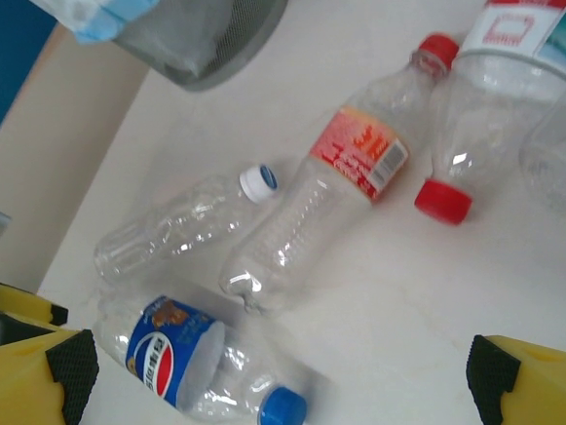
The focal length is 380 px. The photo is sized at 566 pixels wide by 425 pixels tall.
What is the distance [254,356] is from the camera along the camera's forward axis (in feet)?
1.012

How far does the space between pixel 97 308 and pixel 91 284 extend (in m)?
0.045

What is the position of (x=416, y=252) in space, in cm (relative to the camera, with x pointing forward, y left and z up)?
(26.5, -9.2, -2.8)

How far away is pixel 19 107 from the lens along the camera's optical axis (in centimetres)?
58.1

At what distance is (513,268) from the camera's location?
0.228 metres

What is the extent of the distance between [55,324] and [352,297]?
10.48 inches

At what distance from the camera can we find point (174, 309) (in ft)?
1.079

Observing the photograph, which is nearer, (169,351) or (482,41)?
(482,41)

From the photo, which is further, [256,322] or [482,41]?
[256,322]

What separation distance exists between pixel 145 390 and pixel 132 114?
42.6cm

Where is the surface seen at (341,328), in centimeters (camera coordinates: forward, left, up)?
(27.6, -4.2, -8.3)

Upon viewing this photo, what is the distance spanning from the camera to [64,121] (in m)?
0.629

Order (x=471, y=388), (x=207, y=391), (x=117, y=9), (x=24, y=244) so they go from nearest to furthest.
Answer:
(x=471, y=388)
(x=207, y=391)
(x=117, y=9)
(x=24, y=244)

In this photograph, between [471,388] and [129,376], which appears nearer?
[471,388]

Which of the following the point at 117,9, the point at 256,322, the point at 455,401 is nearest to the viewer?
the point at 455,401

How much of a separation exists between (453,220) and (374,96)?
0.344 ft

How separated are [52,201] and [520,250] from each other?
26.59 inches

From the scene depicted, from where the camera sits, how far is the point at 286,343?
296 mm

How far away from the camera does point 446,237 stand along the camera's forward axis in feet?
0.844

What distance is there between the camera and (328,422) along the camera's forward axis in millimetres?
256

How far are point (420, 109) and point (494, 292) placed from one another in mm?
134

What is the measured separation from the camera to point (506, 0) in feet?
0.785

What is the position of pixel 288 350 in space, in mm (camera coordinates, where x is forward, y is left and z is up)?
(294, -4, -106)
